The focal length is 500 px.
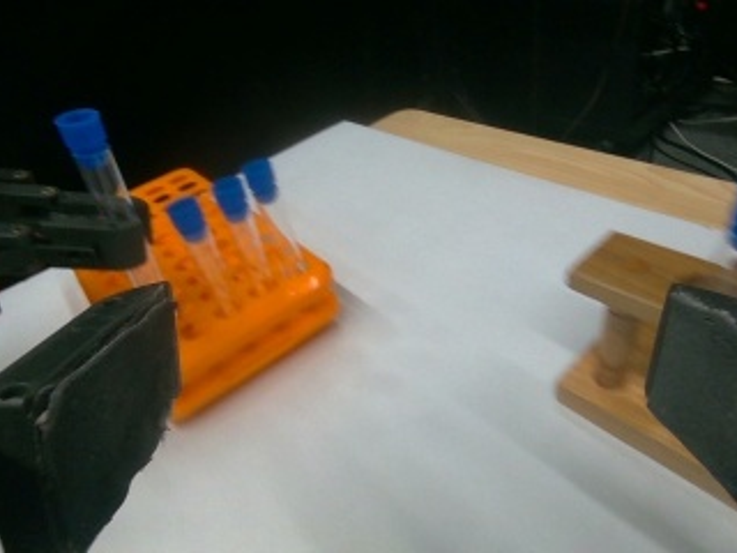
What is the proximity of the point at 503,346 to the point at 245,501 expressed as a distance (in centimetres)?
16.0

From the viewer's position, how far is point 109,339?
6.8cm

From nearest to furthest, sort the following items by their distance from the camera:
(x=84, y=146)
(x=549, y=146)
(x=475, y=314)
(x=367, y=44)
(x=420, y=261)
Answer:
(x=84, y=146), (x=475, y=314), (x=420, y=261), (x=549, y=146), (x=367, y=44)

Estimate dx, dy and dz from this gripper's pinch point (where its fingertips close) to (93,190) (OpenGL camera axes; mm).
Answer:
(-123, 43, -96)

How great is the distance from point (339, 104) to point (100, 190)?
1325mm

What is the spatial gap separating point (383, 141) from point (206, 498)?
1.304 feet

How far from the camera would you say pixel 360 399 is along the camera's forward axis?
0.277m

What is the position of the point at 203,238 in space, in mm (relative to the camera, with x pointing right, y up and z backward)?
(-82, 19, -249)

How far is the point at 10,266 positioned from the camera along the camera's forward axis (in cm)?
20.3

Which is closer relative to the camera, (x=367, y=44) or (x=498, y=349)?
(x=498, y=349)

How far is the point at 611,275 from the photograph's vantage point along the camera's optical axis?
7.64 inches

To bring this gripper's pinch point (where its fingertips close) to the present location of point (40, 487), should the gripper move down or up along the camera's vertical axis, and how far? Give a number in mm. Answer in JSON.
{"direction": "down", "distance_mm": 18}

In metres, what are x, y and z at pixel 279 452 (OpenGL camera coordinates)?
(-0.046, -0.092, -0.259)

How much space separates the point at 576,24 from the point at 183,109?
1.020 meters

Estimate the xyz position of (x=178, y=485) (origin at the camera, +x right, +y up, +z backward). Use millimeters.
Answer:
(-98, -107, -255)

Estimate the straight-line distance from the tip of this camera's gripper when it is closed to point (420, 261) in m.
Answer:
0.253

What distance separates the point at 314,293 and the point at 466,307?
97 millimetres

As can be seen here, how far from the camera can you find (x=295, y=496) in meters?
0.239

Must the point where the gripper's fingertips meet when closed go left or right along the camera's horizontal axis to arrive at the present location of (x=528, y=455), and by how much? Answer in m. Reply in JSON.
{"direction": "right", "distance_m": 0.068}

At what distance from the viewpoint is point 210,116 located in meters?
1.076

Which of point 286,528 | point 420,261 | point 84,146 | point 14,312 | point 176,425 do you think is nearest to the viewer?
point 84,146

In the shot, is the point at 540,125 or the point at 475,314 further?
the point at 540,125

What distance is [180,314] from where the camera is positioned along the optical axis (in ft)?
0.939

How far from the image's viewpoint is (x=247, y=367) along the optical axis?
0.286m

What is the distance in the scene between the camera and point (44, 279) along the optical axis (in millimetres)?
443

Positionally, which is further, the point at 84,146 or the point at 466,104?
the point at 466,104

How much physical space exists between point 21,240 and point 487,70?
4.900ft
